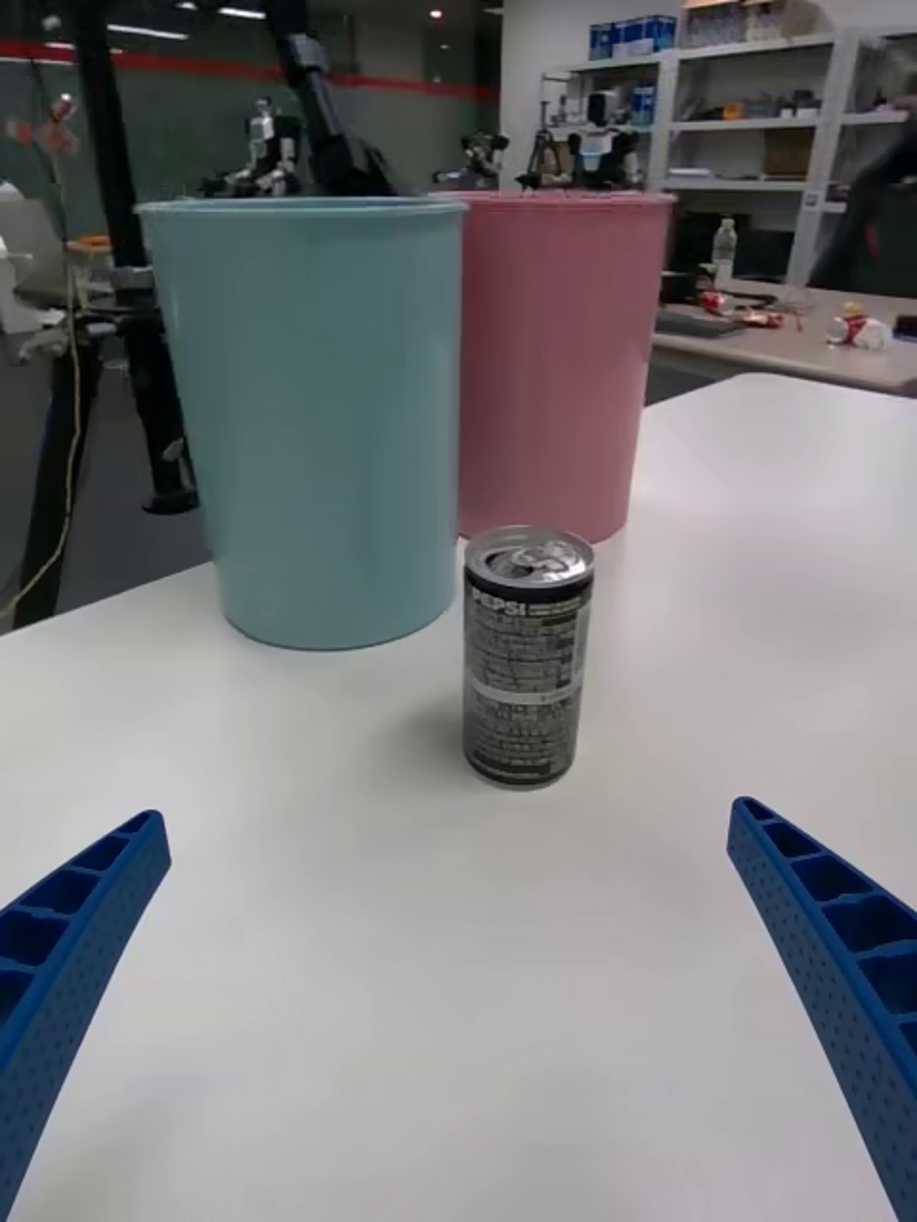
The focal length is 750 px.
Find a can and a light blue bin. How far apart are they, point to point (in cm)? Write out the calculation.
Can: at (526, 608), depth: about 28.2 cm
Light blue bin: at (319, 384), depth: about 34.6 cm
Offset in the image plane: about 13.7 cm
Depth offset = 34.6 - 28.2 = 6.4 cm
Distance = sqrt(offset in the image plane^2 + depth offset^2) = sqrt(13.7^2 + 6.4^2) = 15.1 cm
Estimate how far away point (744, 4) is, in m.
5.848
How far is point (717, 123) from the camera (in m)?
6.178
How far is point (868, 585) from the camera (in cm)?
48.2
